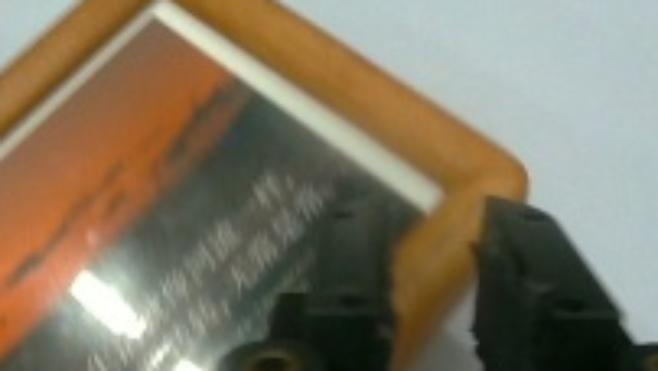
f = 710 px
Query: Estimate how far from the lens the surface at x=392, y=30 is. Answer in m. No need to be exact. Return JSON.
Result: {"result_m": 0.26}
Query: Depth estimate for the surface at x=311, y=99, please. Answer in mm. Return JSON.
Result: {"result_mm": 162}
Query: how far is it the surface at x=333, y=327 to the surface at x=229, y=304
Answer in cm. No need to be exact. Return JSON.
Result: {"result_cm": 7}
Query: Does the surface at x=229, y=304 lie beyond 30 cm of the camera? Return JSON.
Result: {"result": false}
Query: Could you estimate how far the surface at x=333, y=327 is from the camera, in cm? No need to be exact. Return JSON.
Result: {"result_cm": 8}
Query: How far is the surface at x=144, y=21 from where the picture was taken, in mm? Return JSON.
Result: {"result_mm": 183}
